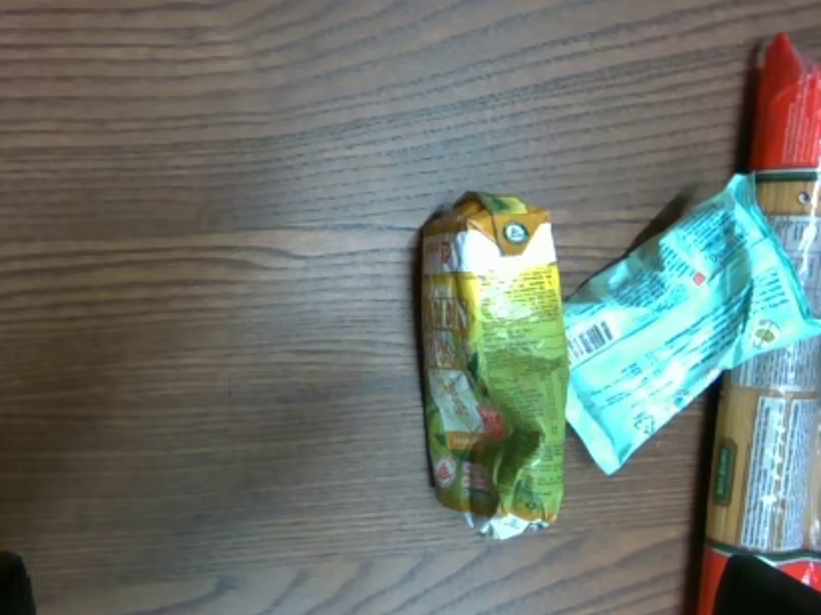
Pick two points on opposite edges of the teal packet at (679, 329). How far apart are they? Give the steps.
True size ≈ 6.9 cm
Edge pixels: (630, 256), (712, 378)
Apparent size = √((712 - 630)² + (378 - 256)²) = 147 px
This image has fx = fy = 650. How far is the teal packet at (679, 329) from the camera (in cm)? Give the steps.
Depth = focal length · true size / apparent size = 650 · 6.9 / 147 = 30.5 cm
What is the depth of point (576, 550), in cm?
33.1
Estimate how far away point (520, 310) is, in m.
0.257
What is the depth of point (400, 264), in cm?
30.1
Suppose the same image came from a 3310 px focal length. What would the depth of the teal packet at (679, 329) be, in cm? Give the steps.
Depth = focal length · true size / apparent size = 3310 · 6.9 / 147 = 155.4 cm
